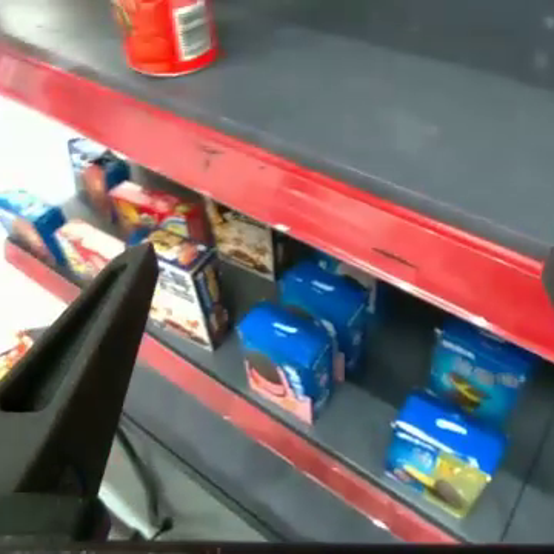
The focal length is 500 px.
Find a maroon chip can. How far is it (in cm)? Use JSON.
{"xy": [168, 25], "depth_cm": 33.1}
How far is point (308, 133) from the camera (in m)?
0.300
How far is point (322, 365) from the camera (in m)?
0.560
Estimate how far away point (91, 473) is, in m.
0.086
